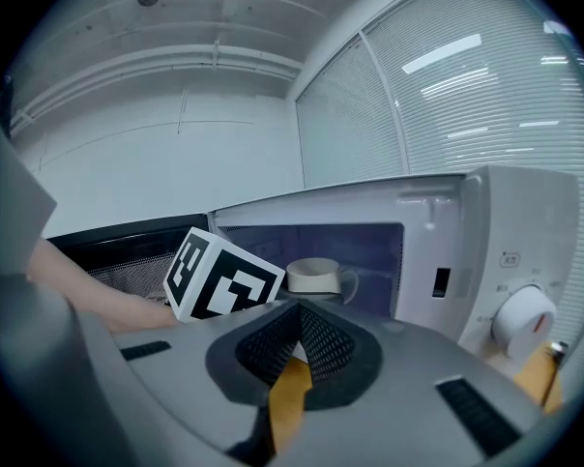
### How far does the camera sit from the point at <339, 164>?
1129 mm

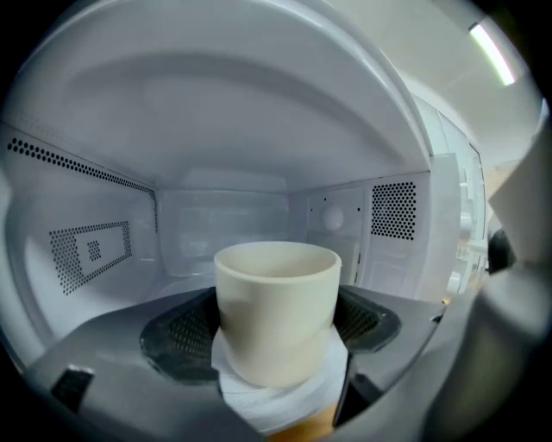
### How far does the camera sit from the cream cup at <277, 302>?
63 mm

